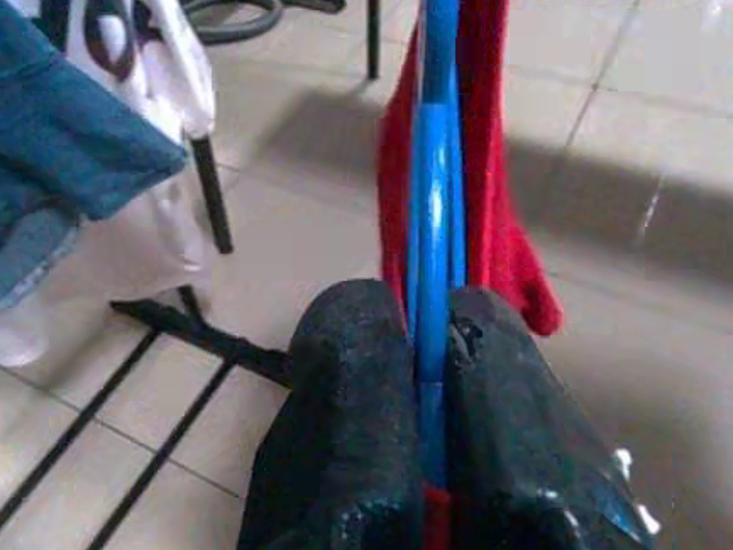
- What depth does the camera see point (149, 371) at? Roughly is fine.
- 1007 mm
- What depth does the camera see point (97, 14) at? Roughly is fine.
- 555 mm
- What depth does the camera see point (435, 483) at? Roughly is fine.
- 75 mm
